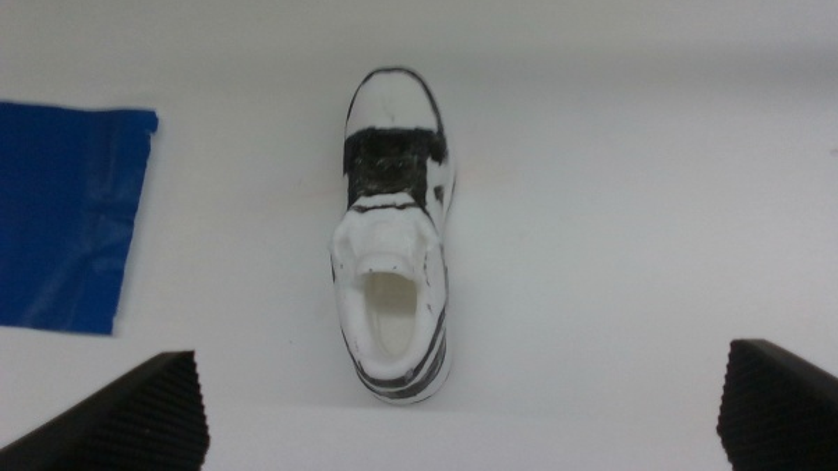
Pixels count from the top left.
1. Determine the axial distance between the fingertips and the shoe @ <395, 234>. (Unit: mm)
139
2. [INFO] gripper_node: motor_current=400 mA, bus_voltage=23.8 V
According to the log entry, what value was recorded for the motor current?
400 mA
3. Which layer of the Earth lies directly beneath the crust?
The mantle.
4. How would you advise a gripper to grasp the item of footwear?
Grip it gently across its sides.
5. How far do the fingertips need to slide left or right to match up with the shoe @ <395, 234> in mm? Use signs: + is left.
27
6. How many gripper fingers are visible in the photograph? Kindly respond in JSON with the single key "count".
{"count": 2}
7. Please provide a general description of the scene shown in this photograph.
A small white shoe with black markings lies on a plain white surface, with its toe pointing towards the top of the image. Part of a flat, dark blue item is visible at the left edge. Two dark, ridged gripper fingers appear in the lower corners.
